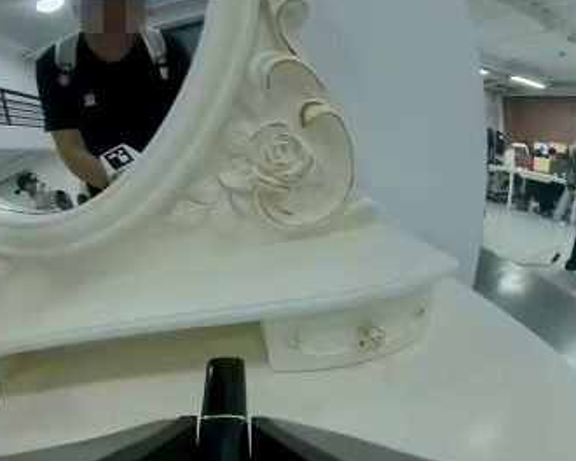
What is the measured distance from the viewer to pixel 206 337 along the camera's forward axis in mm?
284

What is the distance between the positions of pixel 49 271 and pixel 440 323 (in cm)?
47.0

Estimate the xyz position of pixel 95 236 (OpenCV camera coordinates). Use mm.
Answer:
(-207, -2, 242)

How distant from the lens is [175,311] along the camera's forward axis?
186 millimetres

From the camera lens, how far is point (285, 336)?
0.213 m

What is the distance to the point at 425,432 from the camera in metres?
0.157

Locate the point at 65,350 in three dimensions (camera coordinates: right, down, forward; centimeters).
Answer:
(-30.8, 15.6, 25.8)

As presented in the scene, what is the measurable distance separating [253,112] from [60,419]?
1.249 feet

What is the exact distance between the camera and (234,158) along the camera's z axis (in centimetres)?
27.6

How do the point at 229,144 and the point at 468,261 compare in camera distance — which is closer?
the point at 229,144

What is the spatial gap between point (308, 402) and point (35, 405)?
308 millimetres

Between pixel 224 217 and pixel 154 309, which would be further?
pixel 224 217

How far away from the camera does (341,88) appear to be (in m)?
0.290

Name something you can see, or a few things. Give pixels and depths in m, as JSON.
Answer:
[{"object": "lipstick", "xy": [222, 426], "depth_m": 0.085}]

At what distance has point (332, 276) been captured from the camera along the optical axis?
219mm

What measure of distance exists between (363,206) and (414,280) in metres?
0.132

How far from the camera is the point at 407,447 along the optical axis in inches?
5.79

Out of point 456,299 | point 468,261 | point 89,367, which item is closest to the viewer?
point 89,367
